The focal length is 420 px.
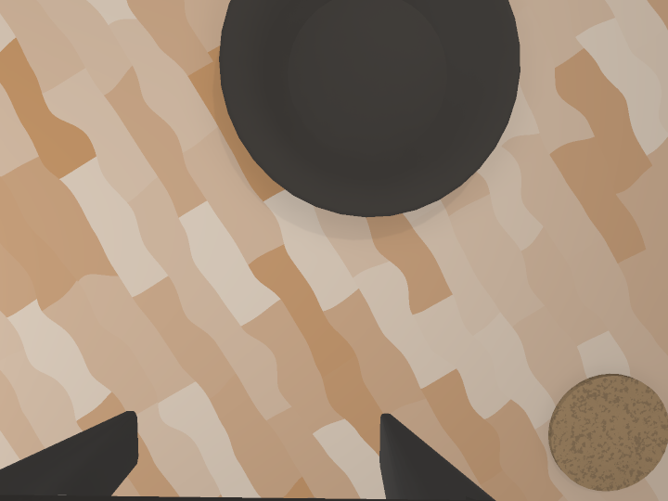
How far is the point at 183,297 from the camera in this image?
0.973 ft

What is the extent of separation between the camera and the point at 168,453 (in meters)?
0.31

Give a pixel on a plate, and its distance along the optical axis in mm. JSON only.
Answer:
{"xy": [369, 96], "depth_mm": 284}

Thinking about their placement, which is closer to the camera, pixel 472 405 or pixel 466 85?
pixel 466 85

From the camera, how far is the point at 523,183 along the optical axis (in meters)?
0.30

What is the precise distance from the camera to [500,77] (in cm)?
27.1

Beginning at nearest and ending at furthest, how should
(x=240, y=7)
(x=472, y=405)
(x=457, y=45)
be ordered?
(x=240, y=7), (x=457, y=45), (x=472, y=405)

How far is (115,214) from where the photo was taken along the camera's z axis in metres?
0.29

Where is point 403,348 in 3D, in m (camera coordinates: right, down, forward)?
(0.050, 0.071, 0.305)

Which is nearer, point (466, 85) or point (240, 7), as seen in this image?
point (240, 7)

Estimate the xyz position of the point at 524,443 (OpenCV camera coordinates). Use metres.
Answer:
(0.142, 0.144, 0.315)

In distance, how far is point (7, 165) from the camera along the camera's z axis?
28.4 centimetres

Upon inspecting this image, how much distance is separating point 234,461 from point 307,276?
14.7 centimetres

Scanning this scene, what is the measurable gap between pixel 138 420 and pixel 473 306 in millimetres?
254

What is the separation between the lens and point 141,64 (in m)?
0.28

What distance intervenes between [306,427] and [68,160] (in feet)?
0.82

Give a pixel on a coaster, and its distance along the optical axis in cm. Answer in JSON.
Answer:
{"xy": [609, 431], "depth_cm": 31.2}

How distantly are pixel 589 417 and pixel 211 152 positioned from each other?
331mm

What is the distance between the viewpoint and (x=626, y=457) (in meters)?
0.32
